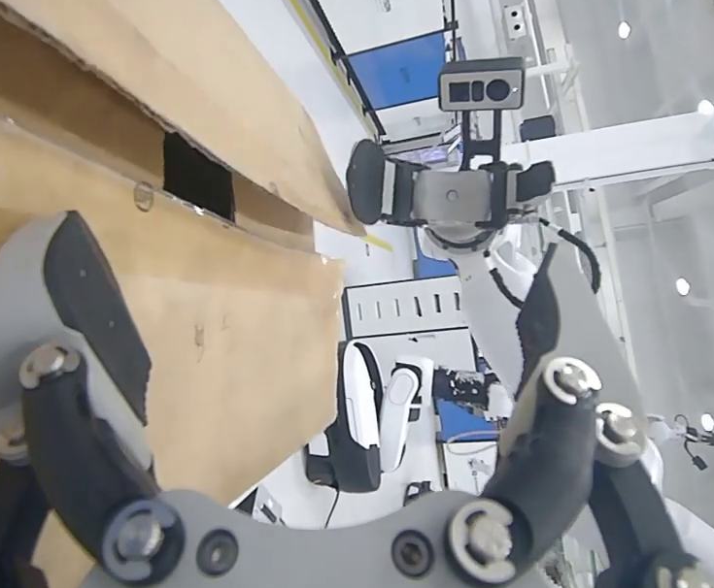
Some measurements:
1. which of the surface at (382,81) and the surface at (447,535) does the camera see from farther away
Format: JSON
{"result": "surface at (382,81)"}
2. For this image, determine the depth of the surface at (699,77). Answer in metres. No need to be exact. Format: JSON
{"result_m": 5.6}
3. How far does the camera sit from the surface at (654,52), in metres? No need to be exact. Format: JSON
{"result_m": 5.8}
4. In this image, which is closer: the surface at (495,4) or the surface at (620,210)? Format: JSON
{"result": "surface at (495,4)"}
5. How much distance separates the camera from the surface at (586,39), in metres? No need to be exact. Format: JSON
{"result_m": 6.0}
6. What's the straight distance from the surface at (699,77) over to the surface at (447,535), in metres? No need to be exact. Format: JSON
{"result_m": 7.5}
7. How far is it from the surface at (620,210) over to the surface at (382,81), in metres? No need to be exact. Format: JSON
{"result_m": 4.4}
